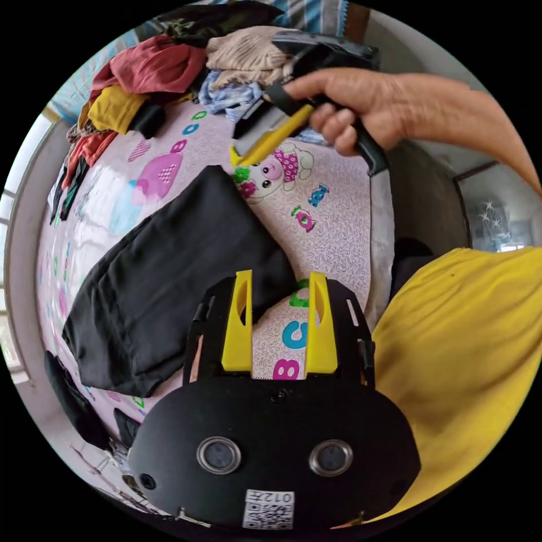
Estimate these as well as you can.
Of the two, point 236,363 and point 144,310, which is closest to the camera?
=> Point 236,363
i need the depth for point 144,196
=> 26.4 cm
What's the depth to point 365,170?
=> 24.5 cm
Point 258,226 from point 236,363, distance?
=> 20.1 cm
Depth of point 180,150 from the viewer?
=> 26.7 cm
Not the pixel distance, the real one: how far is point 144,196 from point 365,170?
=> 48.3 cm
